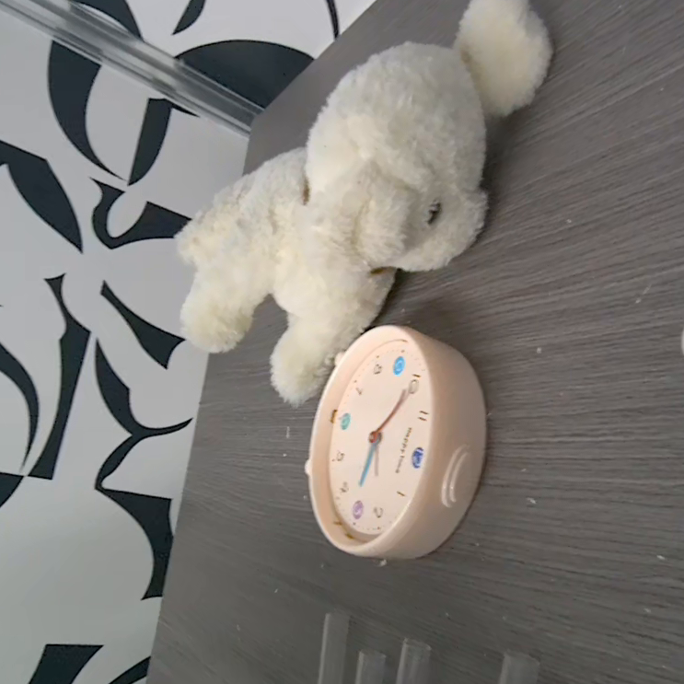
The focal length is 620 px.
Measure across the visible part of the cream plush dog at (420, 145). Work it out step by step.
True span ≈ 27.5 cm
Endpoints: (209, 350), (544, 26)
Span in the image = sqrt((544 - 209)^2 + (350 - 26)^2) = 466 px
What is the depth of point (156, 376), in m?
0.731
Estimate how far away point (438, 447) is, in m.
0.305
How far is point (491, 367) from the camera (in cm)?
33.6
